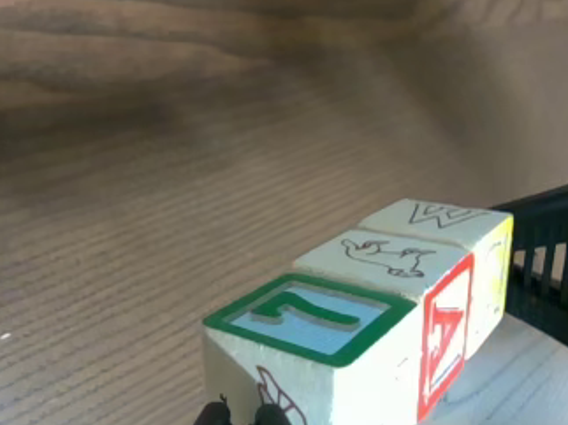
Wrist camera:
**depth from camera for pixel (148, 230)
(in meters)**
0.214m

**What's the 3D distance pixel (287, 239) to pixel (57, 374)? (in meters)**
0.122m

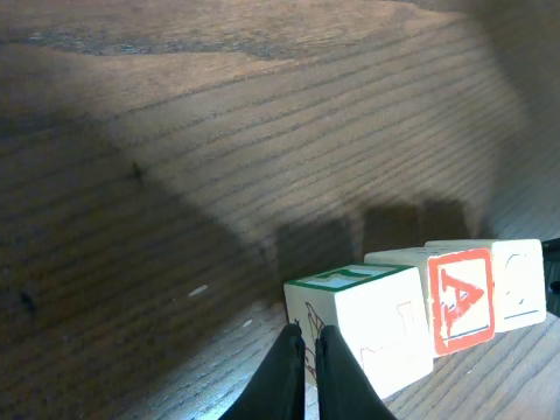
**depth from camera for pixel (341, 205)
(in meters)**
0.131m

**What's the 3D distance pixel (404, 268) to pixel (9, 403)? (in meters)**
0.099m

